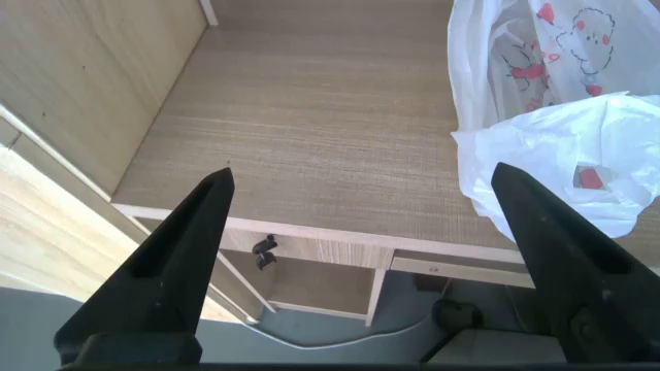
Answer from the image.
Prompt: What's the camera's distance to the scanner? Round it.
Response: The camera can't see the scanner from here.

Prompt: How far apart are pixel (x=428, y=335) and pixel (x=629, y=65) in real space, point to point? Roughly is fine.
Response: ~733 millimetres.

Prompt: quick q: pixel (x=641, y=321) farther from cam than the bag? Answer yes or no.
Response: No.

Prompt: Compute the norm of the vector from pixel (x=356, y=141) to pixel (x=70, y=277). Roughly is fine.
Response: ~604 millimetres.

